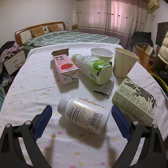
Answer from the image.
Question: Depth reading at the surface at (124, 55)? Use a full sentence.
Answer: From the viewpoint of this photo, the surface at (124, 55) is 19.7 centimetres away.

Question: What's the distance to the surface at (24, 79) from the camera position? Use a full sentence.
Answer: The estimated depth of the surface at (24, 79) from the camera is 22.7 centimetres.

Question: Are the camera and the glossy plastic bottle at (85, 115) less than 6 centimetres apart?
Answer: No.

Question: How far back from the lens is the surface at (60, 150)? Use a full sentence.
Answer: The camera depth at the surface at (60, 150) is 9.9 centimetres.

Question: camera to the surface at (122, 103) distance pls
Use a full sentence.
Answer: The distance between the lens and the surface at (122, 103) is 16.3 centimetres.

Question: how far apart the glossy plastic bottle at (85, 115) and the surface at (120, 28)
Use a full sentence.
Answer: The segment joining the glossy plastic bottle at (85, 115) and the surface at (120, 28) has a length of 321.2 centimetres.

Question: How much distance lies between the surface at (124, 55) and the surface at (24, 79), point to point? Use a full sentence.
Answer: In the real scene, the surface at (124, 55) and the surface at (24, 79) are separated by 33.9 centimetres, point to point.

